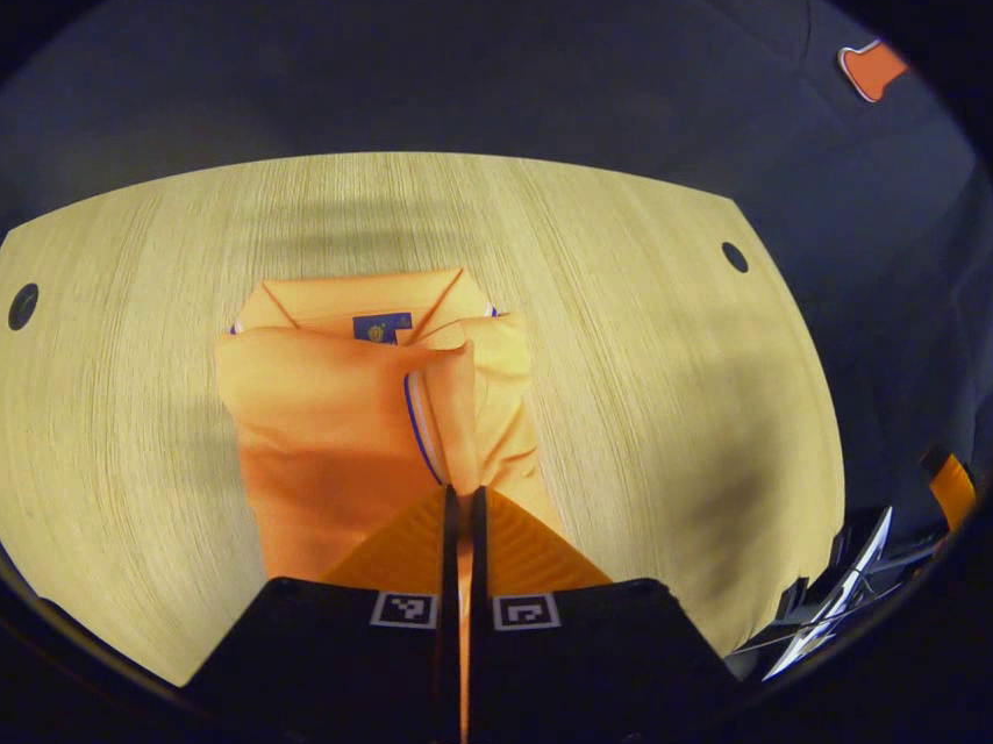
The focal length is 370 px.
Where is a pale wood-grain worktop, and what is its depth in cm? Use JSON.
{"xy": [650, 377], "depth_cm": 29.2}
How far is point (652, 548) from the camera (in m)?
0.24
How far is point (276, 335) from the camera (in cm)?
22.2
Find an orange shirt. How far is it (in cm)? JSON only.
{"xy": [348, 423], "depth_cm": 21.1}
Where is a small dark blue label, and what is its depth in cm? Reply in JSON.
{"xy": [381, 327], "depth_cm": 25.5}
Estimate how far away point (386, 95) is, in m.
0.25
